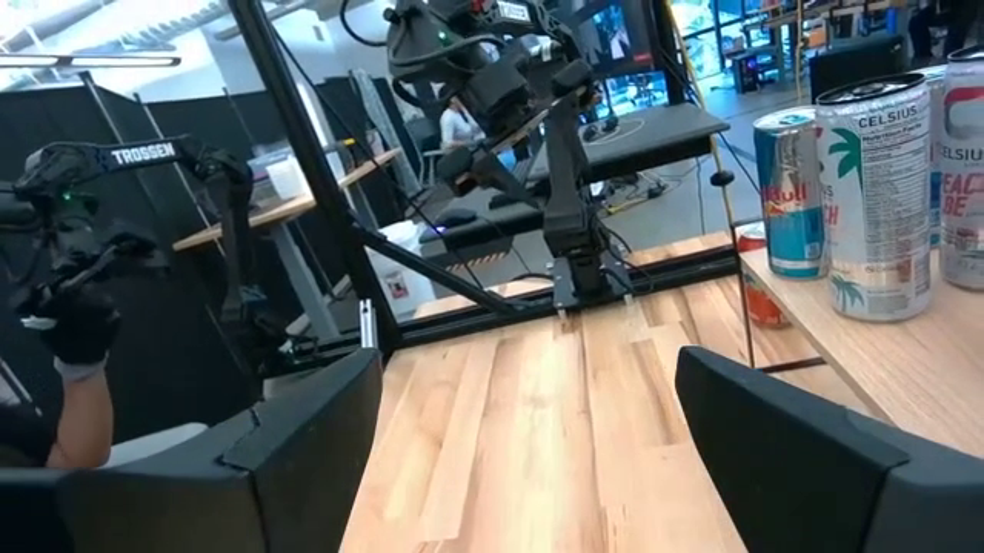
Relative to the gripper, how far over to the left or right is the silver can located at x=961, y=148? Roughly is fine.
right by 29 centimetres
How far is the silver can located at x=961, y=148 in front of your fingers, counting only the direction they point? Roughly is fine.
22 centimetres
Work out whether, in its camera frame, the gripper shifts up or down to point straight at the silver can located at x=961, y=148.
up
